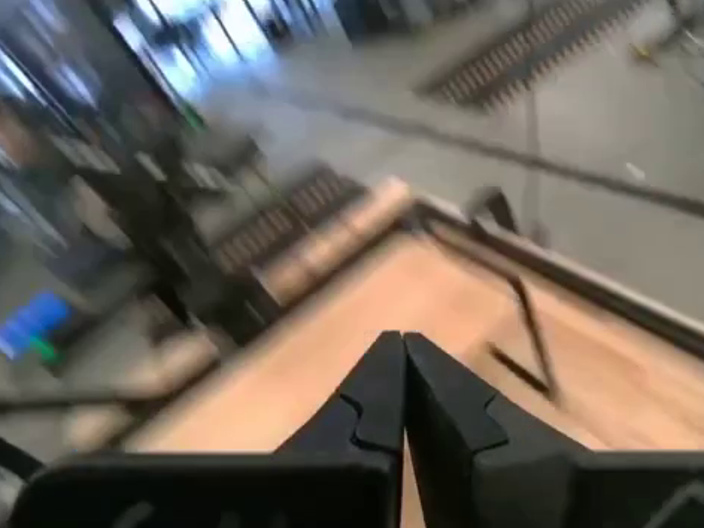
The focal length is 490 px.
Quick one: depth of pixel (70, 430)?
The depth is 32.5 inches.
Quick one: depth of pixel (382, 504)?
The depth is 1.4 inches.
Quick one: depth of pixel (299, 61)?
The depth is 196.0 inches.
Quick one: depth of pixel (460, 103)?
The depth is 117.4 inches.
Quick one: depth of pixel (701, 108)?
The depth is 79.4 inches.
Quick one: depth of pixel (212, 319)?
The depth is 29.3 inches.
